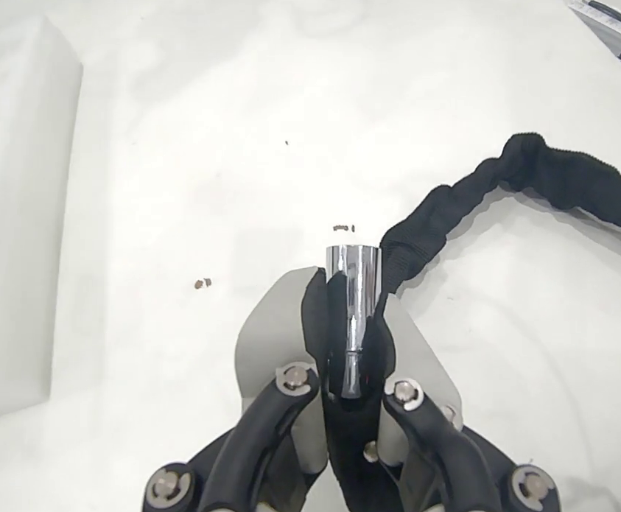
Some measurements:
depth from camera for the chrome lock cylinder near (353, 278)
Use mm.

112 mm

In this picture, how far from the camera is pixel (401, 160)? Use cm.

21.0 cm

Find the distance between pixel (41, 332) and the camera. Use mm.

194 mm

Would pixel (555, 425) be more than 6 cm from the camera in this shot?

yep

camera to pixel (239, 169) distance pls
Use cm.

23.2 cm

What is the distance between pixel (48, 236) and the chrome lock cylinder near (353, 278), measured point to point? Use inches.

8.1 in

